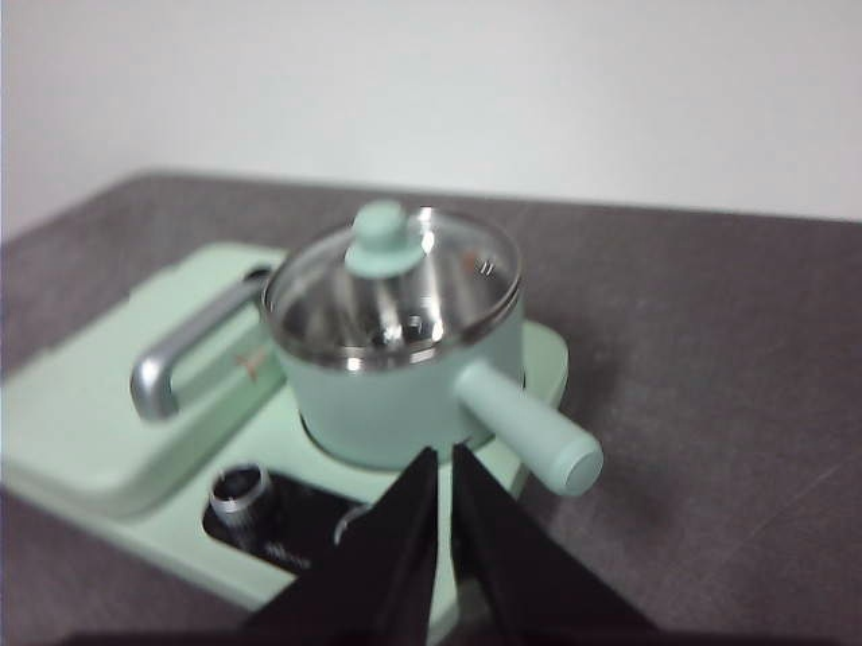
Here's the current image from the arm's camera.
(1) If the image were rotated by 180 degrees, would the knob @ (244, 491) lie to the left or right of the lid @ (396, 288)?
(1) right
(2) left
Solution: 1
(2) To set a cup down right next to the knob @ (244, 491), which side of the image should it go on, right or left?
(1) right
(2) left
Solution: 2
(3) With y measured upward from the image's bottom edge, is the y of the knob @ (244, 491) less than the y of the lid @ (396, 288)?
(1) no
(2) yes
Solution: 2
